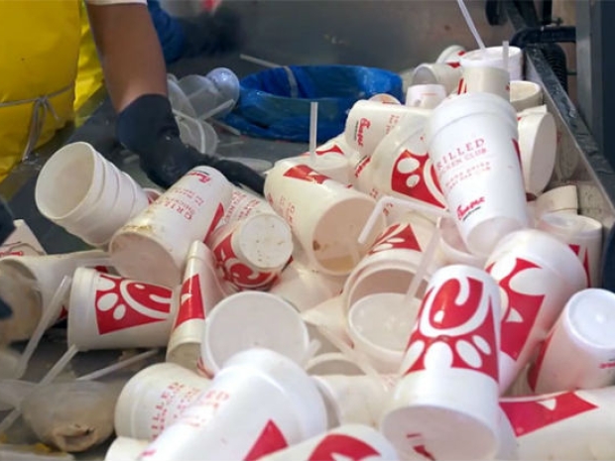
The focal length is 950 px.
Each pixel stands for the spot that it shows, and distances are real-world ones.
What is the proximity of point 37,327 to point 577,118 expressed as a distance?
0.87m

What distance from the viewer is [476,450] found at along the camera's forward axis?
80 centimetres

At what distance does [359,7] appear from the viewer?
2705 mm

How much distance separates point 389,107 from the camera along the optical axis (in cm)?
142

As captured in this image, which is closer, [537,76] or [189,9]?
[537,76]

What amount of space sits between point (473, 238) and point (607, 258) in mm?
145

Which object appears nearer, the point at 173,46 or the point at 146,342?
the point at 146,342

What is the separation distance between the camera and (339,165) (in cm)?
148

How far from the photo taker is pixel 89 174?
1.35 metres

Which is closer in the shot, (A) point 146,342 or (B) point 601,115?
(A) point 146,342

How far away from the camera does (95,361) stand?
123cm

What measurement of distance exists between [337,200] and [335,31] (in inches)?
63.2

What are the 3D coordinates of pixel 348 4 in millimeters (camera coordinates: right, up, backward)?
(117, 643, -2706)

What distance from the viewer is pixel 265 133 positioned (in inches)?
86.4

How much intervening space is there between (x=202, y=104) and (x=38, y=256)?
103 centimetres

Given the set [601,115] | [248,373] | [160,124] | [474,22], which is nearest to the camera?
[248,373]

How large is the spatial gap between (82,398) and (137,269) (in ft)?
0.83

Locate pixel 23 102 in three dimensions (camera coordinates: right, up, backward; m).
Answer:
(-0.62, 0.28, -2.03)

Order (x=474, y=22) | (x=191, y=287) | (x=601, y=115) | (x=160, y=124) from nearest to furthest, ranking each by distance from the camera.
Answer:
(x=191, y=287) < (x=601, y=115) < (x=160, y=124) < (x=474, y=22)

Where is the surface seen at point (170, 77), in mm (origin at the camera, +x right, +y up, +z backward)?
(-340, 379, -2340)

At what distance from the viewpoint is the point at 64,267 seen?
1276 millimetres

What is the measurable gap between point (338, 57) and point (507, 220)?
1.76 m

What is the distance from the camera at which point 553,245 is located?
3.39 feet
